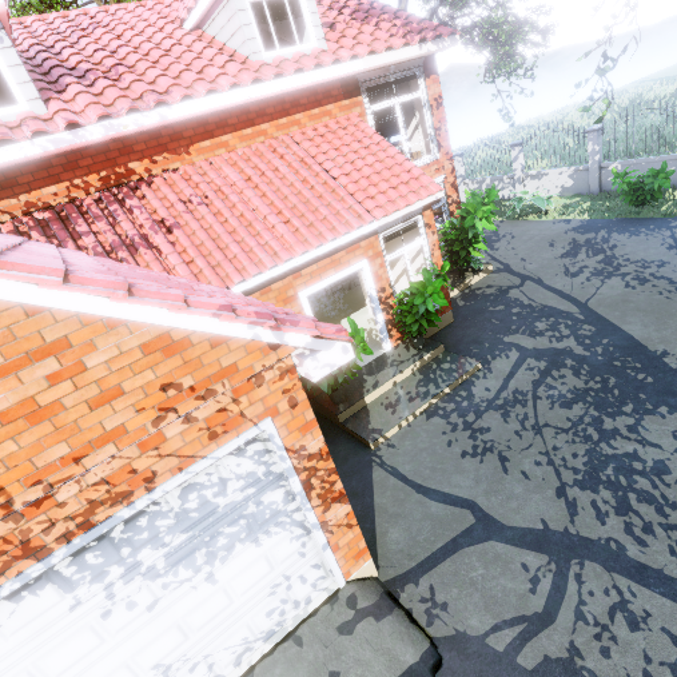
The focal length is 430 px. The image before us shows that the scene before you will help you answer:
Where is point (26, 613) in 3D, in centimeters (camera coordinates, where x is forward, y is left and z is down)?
(339, 247, 217)

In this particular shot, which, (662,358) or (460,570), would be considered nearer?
(460,570)

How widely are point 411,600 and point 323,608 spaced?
1.05 m

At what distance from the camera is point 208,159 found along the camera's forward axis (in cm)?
896

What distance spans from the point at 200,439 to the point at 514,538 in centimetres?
412

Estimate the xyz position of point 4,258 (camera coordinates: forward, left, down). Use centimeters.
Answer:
(271, 209, -50)

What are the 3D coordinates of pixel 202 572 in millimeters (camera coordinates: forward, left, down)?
(4175, 1329, 2286)

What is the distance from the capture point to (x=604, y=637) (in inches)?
164

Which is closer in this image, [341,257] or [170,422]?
[170,422]

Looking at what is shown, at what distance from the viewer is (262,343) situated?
3.91 metres

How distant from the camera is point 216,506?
4117 mm

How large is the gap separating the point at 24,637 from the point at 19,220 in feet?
22.0

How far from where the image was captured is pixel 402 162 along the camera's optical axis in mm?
9805

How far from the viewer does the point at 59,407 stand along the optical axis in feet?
10.3

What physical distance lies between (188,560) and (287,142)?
855cm

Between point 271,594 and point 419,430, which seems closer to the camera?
point 271,594

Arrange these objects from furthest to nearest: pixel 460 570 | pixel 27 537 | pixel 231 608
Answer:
pixel 460 570 > pixel 231 608 > pixel 27 537

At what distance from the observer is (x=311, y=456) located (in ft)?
14.7

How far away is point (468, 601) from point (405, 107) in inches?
513

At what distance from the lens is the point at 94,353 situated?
10.4 feet

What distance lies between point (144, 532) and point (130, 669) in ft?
4.60

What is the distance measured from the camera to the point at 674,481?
537 centimetres

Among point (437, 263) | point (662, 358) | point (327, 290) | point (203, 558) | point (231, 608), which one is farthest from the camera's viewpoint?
point (327, 290)
